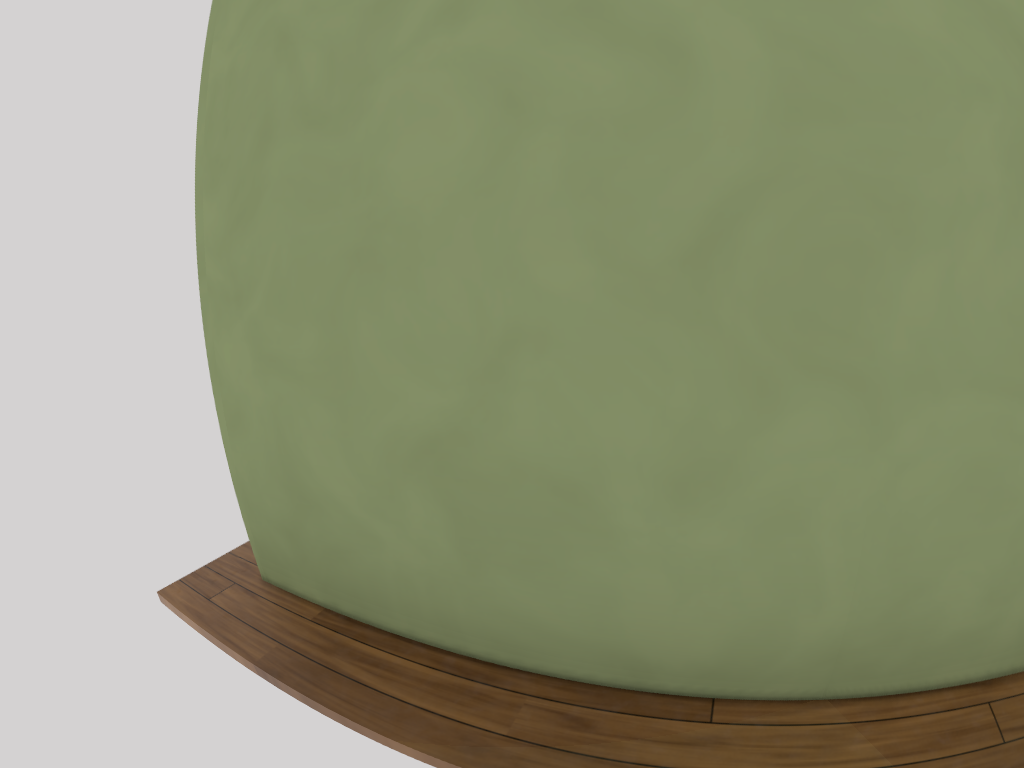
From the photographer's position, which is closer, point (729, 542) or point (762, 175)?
point (762, 175)

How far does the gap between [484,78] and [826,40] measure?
65.4 centimetres

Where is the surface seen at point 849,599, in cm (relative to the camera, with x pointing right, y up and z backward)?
(68.1, -43.5, -68.8)

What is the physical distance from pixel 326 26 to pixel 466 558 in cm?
140.2

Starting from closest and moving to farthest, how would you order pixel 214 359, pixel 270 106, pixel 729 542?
pixel 729 542 → pixel 270 106 → pixel 214 359

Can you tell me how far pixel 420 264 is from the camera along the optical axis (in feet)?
3.00

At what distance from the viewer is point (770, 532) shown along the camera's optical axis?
74.0 cm

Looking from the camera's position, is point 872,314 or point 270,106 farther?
point 270,106

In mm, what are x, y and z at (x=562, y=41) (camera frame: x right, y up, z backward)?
(95, 642, -699)

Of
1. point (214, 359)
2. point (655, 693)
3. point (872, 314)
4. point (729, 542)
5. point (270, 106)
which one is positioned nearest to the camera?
point (872, 314)

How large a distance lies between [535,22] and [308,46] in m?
0.66

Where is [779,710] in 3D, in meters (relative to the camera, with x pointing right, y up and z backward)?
(0.616, -0.752, -0.752)

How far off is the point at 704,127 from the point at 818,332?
39.1 centimetres

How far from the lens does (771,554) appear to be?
74.5 centimetres

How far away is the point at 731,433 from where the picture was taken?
740 millimetres

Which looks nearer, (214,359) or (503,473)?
(503,473)

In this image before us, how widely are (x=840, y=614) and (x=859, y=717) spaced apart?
312 millimetres

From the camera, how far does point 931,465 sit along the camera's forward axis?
0.59m

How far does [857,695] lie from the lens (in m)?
0.70

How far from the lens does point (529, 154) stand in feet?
2.55

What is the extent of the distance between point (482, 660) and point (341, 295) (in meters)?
1.01

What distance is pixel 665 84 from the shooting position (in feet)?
2.14

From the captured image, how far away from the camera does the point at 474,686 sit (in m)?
1.00
